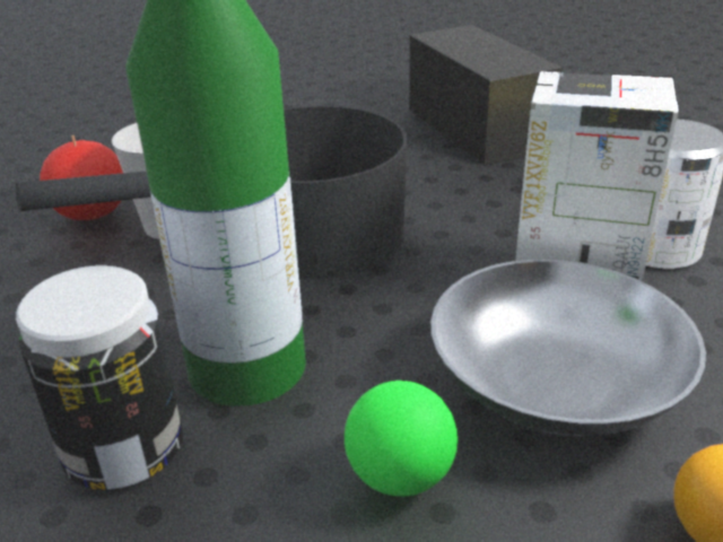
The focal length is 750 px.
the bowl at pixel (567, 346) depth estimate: 56 cm
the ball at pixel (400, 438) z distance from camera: 42 cm
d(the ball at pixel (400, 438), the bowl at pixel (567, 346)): 20 cm
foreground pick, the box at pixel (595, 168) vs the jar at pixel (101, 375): The jar
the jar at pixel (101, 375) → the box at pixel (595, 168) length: 37 cm
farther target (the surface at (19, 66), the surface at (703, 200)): The surface at (19, 66)
